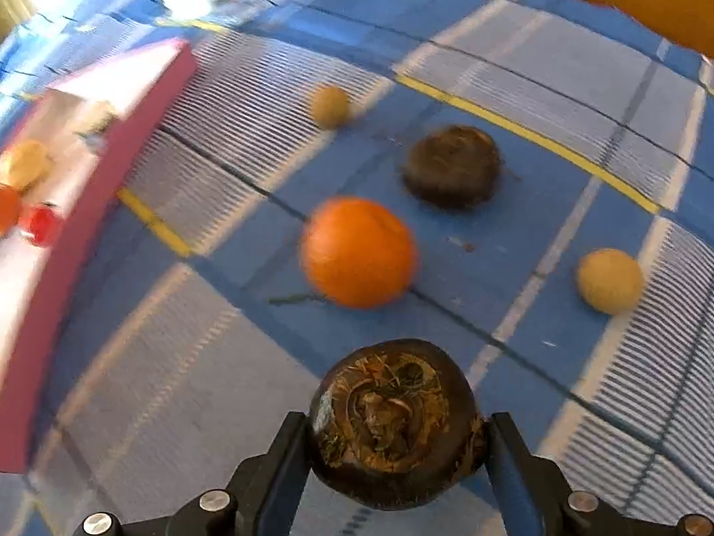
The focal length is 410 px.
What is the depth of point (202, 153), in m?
0.206
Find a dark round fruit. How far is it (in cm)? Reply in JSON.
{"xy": [396, 428], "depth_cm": 10.0}
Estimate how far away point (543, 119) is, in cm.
19.9
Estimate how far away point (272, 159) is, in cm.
19.9
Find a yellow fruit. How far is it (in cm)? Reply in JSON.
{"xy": [608, 276], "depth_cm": 14.4}
